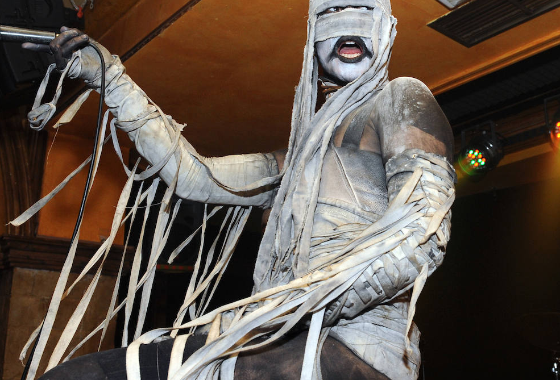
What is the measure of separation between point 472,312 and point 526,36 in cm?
282

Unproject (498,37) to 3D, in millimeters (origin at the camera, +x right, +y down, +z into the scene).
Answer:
(1128, -791, 3725)

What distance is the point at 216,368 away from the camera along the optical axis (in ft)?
3.60

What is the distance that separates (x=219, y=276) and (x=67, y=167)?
3740 millimetres

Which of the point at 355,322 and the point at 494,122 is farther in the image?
the point at 494,122

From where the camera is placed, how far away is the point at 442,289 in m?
6.09

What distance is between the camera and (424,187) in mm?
1216

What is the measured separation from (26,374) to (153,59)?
9.39ft

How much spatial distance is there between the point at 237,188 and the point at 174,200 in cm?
22

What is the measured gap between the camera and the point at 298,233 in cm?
133

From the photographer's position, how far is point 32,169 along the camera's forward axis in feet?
16.4

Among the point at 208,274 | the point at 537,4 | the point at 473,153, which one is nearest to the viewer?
the point at 208,274

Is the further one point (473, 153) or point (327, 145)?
point (473, 153)

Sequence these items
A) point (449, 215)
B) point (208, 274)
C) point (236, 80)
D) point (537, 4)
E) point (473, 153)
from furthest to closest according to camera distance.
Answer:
point (473, 153) > point (236, 80) > point (537, 4) > point (208, 274) > point (449, 215)

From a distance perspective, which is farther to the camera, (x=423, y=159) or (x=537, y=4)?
(x=537, y=4)

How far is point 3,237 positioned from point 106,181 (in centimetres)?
79

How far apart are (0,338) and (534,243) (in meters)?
3.93

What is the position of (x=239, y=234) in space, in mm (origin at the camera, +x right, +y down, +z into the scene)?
(-93, 102, 1644)

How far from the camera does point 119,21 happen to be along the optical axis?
406 cm

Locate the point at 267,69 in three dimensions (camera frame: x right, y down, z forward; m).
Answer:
(-0.07, -0.68, 4.02)

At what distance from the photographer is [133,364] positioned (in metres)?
1.05

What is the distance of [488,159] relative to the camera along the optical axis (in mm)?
5328

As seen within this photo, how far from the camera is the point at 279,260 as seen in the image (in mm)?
1372
